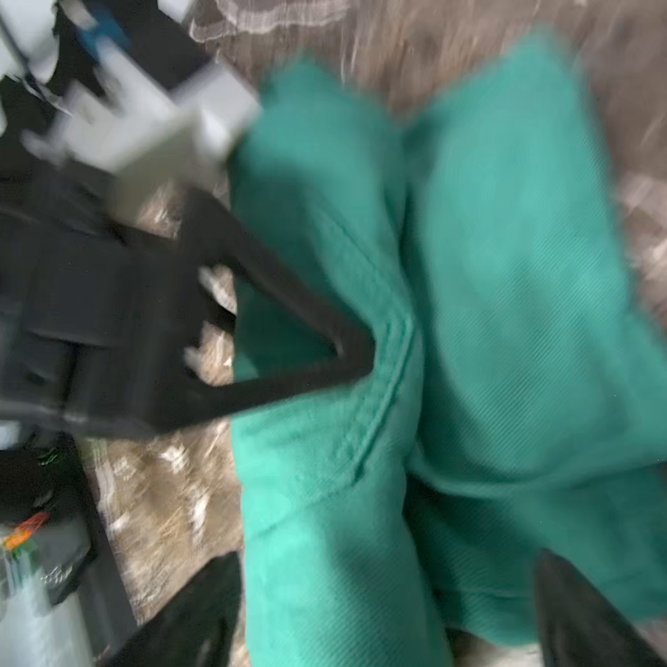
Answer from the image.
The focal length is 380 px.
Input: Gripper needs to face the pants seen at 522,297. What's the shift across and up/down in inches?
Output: right: 2.3, up: 1.4
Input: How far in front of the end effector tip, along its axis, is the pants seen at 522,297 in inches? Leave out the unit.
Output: 3.5
